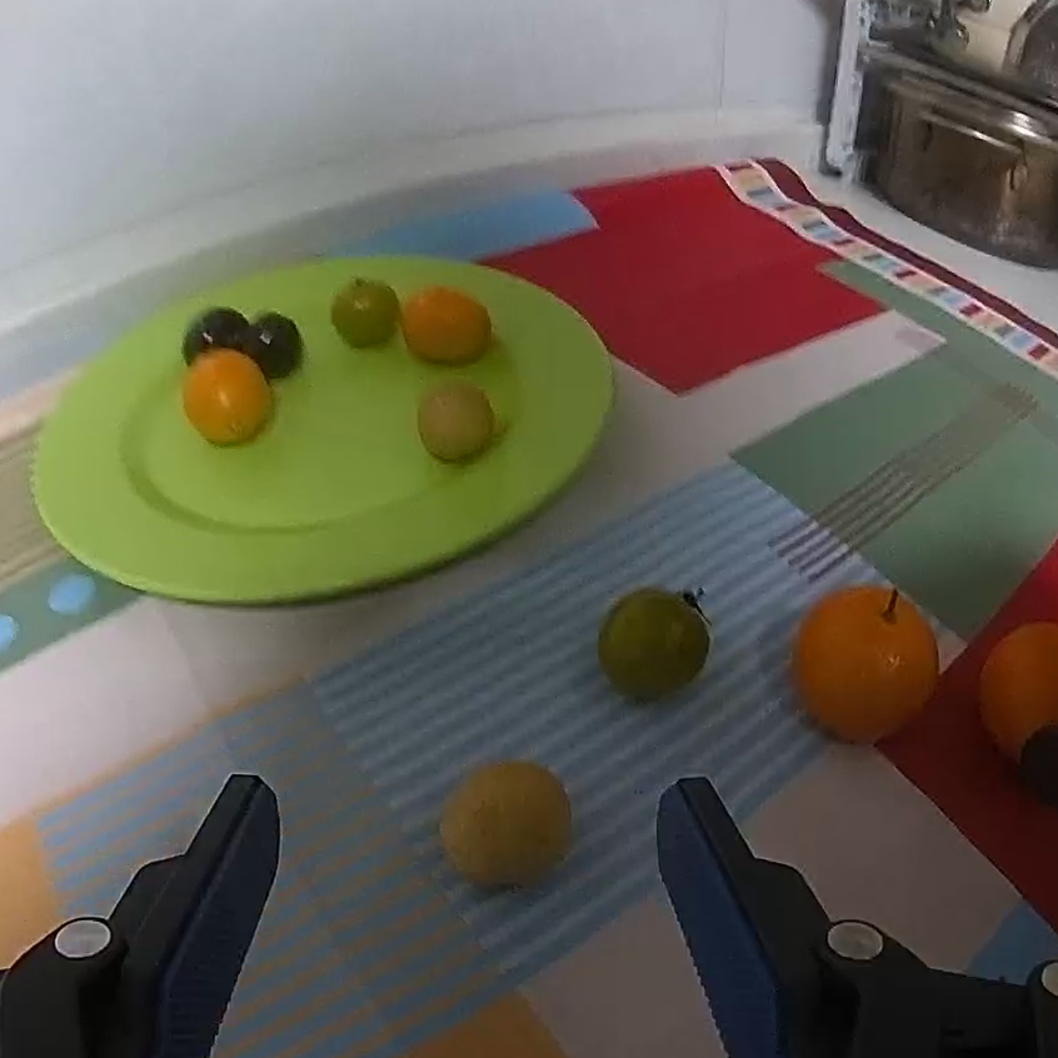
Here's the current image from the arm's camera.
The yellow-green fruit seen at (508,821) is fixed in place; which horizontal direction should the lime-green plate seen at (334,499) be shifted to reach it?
Right
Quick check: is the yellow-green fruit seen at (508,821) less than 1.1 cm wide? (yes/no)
No
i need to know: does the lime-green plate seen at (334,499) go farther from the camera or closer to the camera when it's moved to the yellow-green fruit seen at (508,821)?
Closer
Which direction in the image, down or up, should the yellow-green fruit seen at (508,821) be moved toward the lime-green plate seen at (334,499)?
Up
